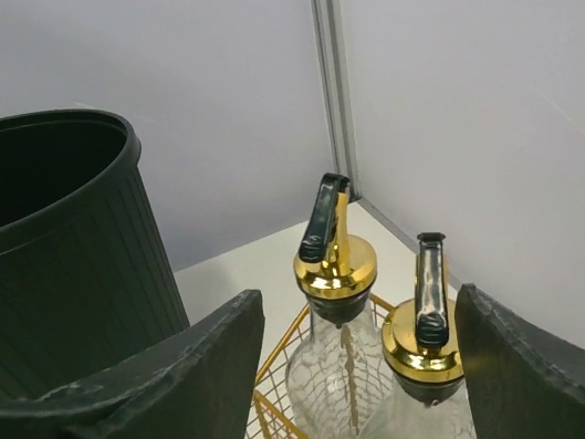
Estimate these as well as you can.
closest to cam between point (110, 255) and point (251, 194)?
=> point (110, 255)
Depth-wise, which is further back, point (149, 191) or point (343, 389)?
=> point (149, 191)
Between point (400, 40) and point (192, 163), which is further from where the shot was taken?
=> point (192, 163)
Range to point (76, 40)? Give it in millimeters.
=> 586
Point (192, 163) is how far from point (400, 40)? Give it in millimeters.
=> 329
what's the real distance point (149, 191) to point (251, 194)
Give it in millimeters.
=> 146
